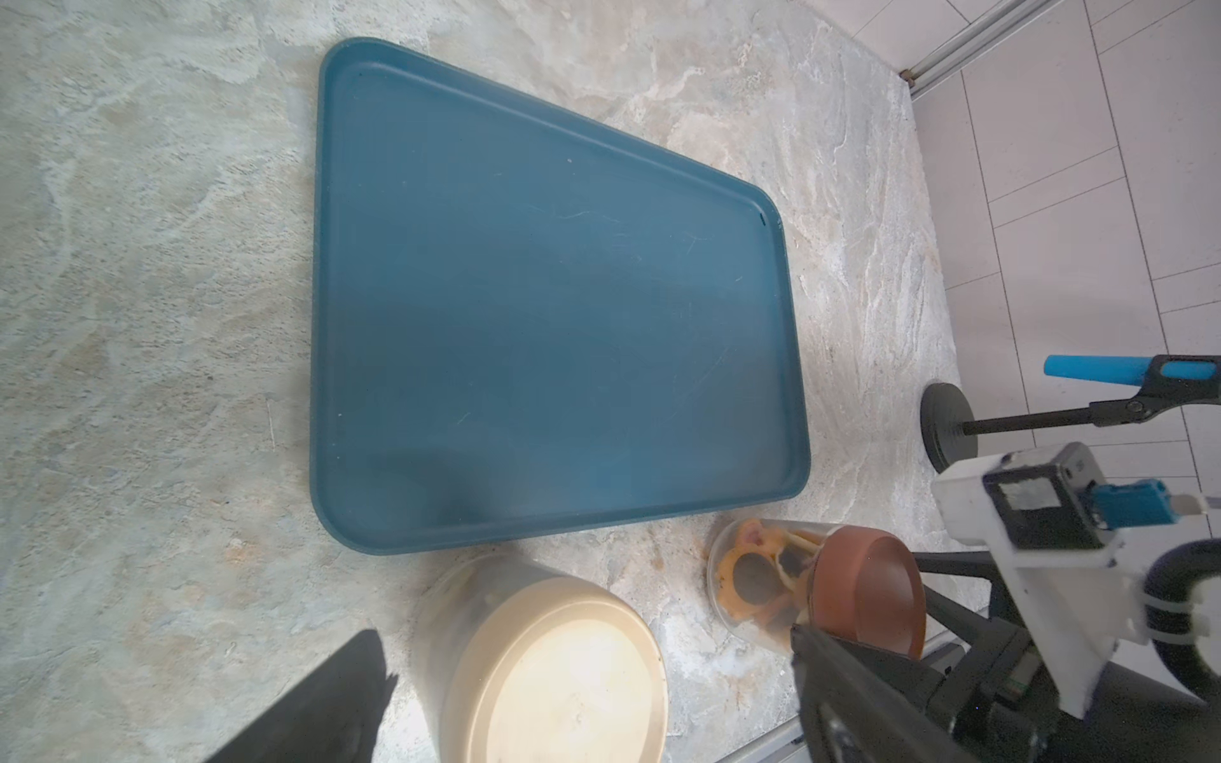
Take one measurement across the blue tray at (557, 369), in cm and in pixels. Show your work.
Actual span ≈ 26.8 cm
Opposite edges: (559, 530), (564, 110)
Span in the image = √((564 - 559)² + (530 - 110)²) = 420 px
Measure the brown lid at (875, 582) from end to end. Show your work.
Actual span ≈ 6.4 cm
Opposite edges: (858, 642), (890, 533)
Span in the image = √((890 - 858)² + (642 - 533)²) = 114 px
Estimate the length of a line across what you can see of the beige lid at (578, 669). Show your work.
Actual span ≈ 7.4 cm
Opposite edges: (456, 669), (663, 669)
Span in the image = 663 - 456 = 207 px
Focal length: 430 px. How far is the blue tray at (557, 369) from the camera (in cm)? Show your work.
Depth = focal length · actual span / span in the image = 430 · 26.8 / 420 = 27.4 cm
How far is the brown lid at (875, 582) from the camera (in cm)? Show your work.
Depth = focal length · actual span / span in the image = 430 · 6.4 / 114 = 24.1 cm
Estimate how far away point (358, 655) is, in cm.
8.1
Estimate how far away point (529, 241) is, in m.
0.274
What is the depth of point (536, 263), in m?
0.274
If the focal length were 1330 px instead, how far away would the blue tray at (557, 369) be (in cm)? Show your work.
Depth = focal length · actual span / span in the image = 1330 · 26.8 / 420 = 84.9 cm
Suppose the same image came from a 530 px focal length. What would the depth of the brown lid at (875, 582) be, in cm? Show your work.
Depth = focal length · actual span / span in the image = 530 · 6.4 / 114 = 29.8 cm
